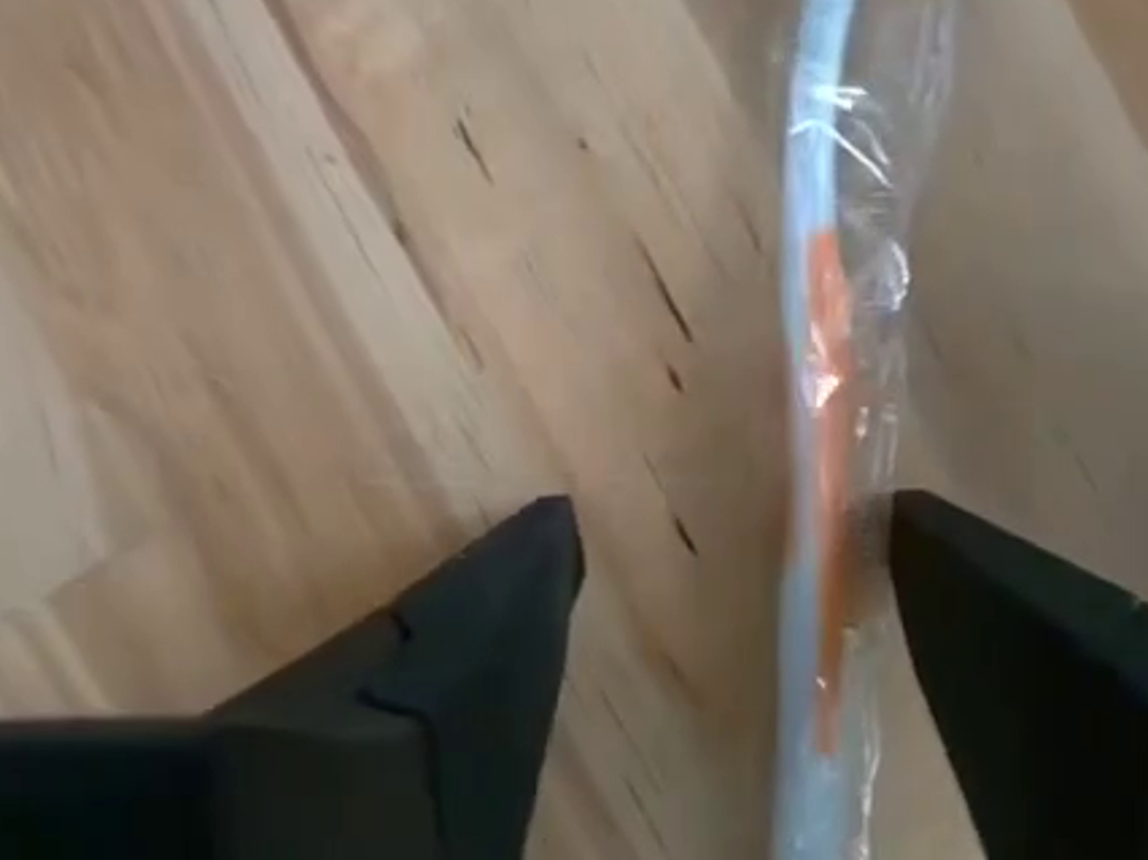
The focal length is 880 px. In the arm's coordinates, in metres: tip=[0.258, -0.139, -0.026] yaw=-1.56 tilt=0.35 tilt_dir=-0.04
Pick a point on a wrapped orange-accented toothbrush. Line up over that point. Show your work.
Wrapped orange-accented toothbrush: pixel (828, 403)
Spot straight below the gripper: (745, 522)
Gap right in the picture ≈ 0.007 m
Gap up in the picture ≈ 0.016 m
Picture right, in the arm's axes = (cos(yaw), sin(yaw)) = (cos(-1.56), sin(-1.56)) = (0.011, -1.000)
Picture up, in the arm's axes = (-sin(yaw), cos(yaw)) = (1.000, 0.011)
Move = gap right × picture right + gap up × picture up = 0.007 × (0.011, -1.000) + 0.016 × (1.000, 0.011) = (0.016, -0.007) m
New position = tip + move = (0.258, -0.139) + (0.016, -0.007) = (0.274, -0.146) m
Length of the move = √(0.016² + (-0.007)²) = 0.017 m
Lined up already (within 0.02 m)? 0.017 < 0.02, so yes
